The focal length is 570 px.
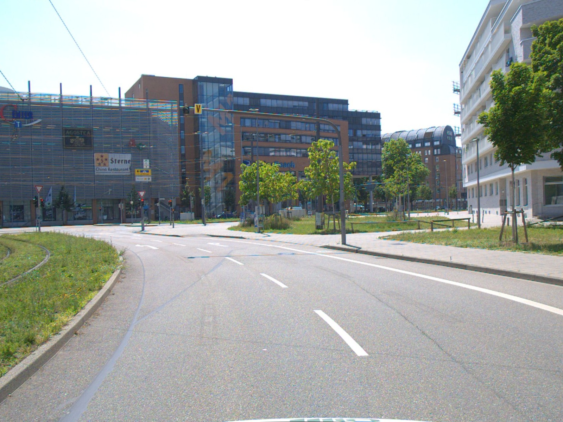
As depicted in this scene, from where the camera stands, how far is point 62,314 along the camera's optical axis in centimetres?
852

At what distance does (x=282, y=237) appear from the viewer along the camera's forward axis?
1432 inches

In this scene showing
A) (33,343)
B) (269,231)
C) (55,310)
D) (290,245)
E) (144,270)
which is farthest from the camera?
(269,231)

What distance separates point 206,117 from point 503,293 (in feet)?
53.8

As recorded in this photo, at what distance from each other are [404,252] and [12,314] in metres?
14.4

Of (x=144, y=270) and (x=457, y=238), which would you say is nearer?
(x=144, y=270)

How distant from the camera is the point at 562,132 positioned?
28307mm

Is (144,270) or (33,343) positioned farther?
(144,270)

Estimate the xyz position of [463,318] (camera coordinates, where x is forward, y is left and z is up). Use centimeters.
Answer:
(814, -263, -149)

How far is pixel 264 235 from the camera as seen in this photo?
3985 centimetres

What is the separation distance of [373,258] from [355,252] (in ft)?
9.03

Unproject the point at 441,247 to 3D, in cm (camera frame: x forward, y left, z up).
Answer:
(2101, -596, -132)

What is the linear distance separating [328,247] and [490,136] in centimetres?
886

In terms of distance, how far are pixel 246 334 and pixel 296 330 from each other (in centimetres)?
67

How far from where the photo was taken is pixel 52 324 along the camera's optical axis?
25.1 ft

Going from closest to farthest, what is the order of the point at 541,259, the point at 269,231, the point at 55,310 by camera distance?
the point at 55,310 → the point at 541,259 → the point at 269,231

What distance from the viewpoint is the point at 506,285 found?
11.5 m

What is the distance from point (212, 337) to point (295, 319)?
5.08 ft

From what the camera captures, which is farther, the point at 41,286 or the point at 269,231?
the point at 269,231

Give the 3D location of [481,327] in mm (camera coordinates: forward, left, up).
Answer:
(7468, -2661, -1484)

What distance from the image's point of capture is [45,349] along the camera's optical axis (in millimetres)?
6216

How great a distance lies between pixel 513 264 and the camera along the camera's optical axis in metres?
14.4

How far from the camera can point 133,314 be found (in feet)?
29.9
